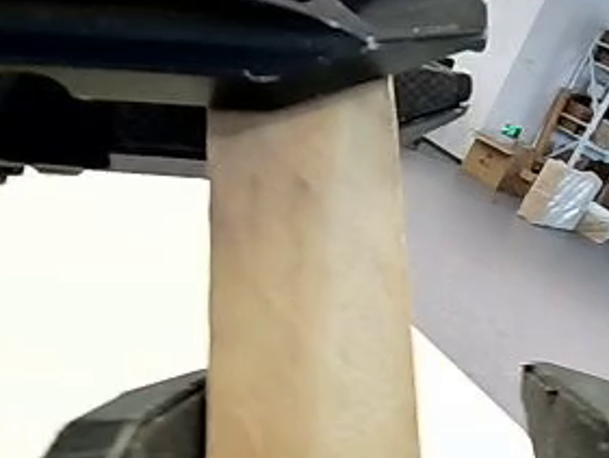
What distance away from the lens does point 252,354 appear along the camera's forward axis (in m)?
0.086

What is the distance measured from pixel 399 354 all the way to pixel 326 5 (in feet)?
0.155

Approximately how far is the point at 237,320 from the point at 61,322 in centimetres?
34.5

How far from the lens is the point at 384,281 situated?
0.293 feet

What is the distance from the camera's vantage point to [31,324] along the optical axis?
0.388m

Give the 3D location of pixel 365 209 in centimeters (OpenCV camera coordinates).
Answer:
(0.9, -0.3, 9.3)

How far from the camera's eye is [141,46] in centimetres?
9.1

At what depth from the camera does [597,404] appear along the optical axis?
7.4cm

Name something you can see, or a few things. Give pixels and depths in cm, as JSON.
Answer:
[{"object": "wooden bar", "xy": [304, 276], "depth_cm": 8.9}]

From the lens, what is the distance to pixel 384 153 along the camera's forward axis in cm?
9.6

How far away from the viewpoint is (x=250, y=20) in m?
0.092

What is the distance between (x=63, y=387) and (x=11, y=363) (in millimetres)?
30

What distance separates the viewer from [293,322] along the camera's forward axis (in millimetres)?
87

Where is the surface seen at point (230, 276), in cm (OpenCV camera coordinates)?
(-1.0, 0.7, 9.0)
